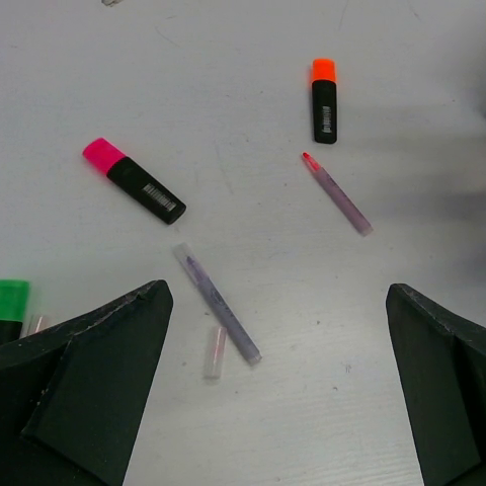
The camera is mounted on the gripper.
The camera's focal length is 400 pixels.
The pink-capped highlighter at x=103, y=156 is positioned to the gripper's left.
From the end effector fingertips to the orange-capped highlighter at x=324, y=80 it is 34.6 cm.
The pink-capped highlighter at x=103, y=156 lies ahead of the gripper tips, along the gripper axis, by 20.5 cm.
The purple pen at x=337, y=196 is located 25.3 cm from the end effector's fingertips.
